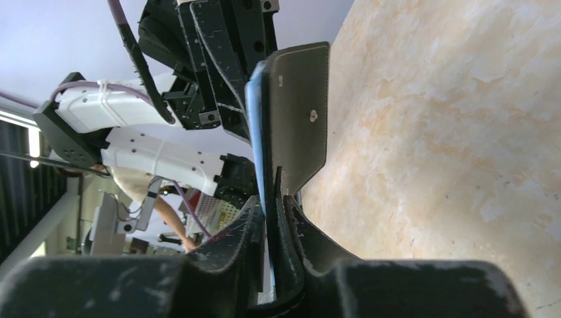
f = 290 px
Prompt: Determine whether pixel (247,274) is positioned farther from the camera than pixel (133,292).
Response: Yes

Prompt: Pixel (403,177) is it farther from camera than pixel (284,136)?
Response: Yes

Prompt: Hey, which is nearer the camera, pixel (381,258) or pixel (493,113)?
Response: pixel (493,113)

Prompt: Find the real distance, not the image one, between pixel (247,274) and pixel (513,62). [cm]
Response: 24.4

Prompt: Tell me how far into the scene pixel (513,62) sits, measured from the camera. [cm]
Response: 20.6

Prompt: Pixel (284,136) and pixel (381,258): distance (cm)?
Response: 20.3

